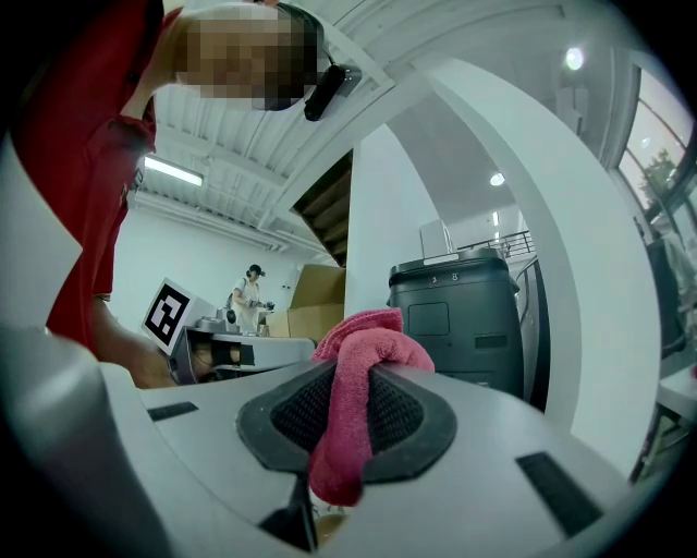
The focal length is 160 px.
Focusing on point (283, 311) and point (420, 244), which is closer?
point (283, 311)

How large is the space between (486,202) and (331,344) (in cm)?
525.5

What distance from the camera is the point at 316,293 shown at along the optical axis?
2.985 feet

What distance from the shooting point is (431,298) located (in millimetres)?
599

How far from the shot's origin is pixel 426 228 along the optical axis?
176.3cm

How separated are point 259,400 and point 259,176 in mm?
2469

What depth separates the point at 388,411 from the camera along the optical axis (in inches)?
3.01

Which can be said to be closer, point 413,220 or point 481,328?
point 481,328

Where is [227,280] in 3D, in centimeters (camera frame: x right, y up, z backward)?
(-235.7, -6.5, -269.8)

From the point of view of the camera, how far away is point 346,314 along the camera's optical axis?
881 millimetres

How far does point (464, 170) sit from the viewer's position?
2.664 metres

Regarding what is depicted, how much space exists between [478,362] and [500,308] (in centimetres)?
19.9

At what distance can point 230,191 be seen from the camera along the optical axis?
212.4 cm

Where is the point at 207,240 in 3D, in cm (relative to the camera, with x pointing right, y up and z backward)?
(-272.5, 70.2, -250.1)

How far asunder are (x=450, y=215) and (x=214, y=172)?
536.8 centimetres

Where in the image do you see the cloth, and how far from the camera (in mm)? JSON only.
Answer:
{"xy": [352, 405], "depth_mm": 93}

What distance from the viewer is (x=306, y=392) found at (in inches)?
2.88

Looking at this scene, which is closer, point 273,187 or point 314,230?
point 273,187
